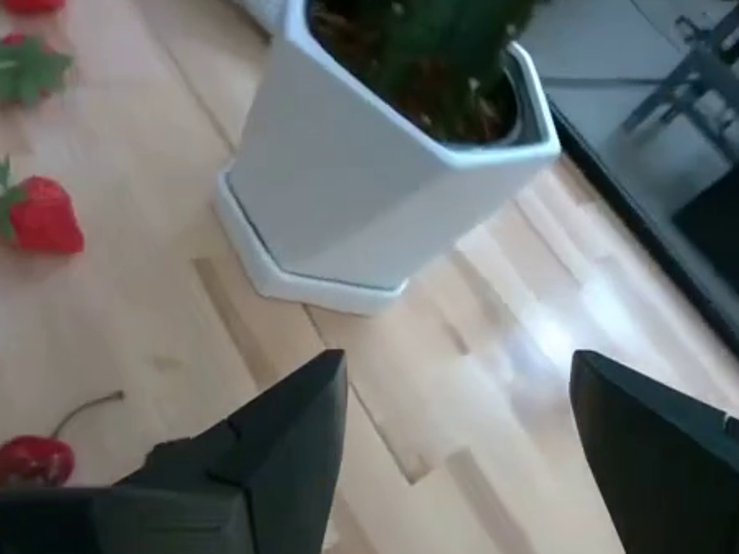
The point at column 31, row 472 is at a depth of 19.5 cm.
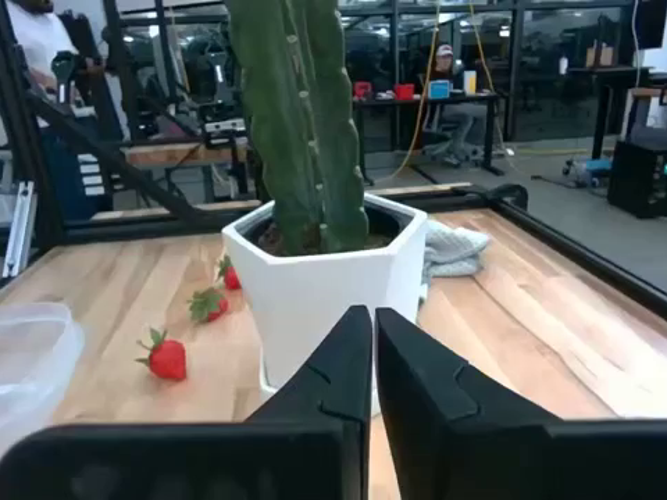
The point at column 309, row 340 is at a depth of 29.4 cm.
